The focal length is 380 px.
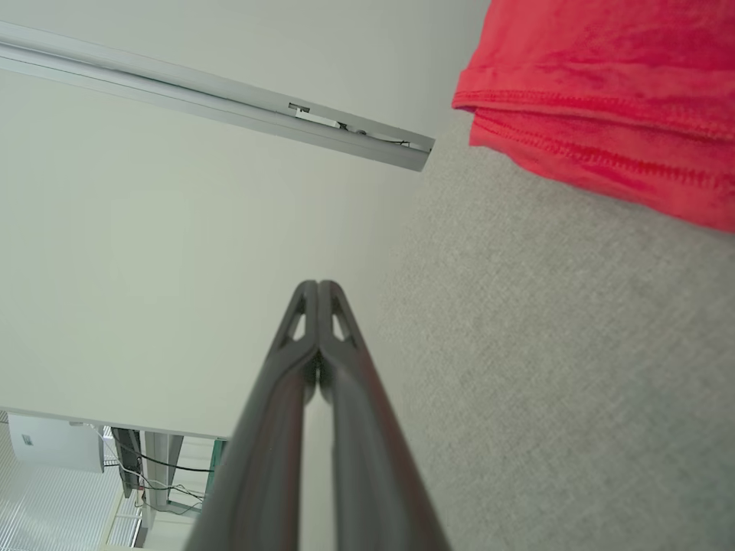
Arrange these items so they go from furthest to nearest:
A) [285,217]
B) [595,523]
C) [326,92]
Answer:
1. [285,217]
2. [326,92]
3. [595,523]

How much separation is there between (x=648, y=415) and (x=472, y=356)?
0.098 meters

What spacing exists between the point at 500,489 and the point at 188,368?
0.948 m

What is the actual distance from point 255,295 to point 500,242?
69.5cm

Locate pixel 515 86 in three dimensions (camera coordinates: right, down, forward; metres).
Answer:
(0.061, -0.079, 0.161)

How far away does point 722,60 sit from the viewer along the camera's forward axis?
10.1 cm

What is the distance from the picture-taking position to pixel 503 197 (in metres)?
0.231

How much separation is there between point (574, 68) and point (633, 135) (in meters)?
0.032

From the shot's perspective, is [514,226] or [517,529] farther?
[514,226]

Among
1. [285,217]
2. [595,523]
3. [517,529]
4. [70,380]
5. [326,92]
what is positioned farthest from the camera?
[70,380]

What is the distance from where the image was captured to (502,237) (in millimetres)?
223

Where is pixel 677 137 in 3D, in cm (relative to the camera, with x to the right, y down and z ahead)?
(9.1, -4.1, 11.8)

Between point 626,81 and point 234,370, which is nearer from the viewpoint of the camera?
point 626,81

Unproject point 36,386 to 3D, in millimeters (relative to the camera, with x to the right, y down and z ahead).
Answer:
(-909, 309, 913)

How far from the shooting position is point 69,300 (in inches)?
30.28

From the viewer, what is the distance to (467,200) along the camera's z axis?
0.891 ft

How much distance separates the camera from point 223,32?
0.522 m

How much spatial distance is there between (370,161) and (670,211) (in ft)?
1.964

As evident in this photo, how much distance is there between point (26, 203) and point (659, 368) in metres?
0.905

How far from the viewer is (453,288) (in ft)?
0.856

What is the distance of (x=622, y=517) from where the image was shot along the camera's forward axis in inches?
5.41

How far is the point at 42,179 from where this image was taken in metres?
0.603

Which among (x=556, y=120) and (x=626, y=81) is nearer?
(x=626, y=81)
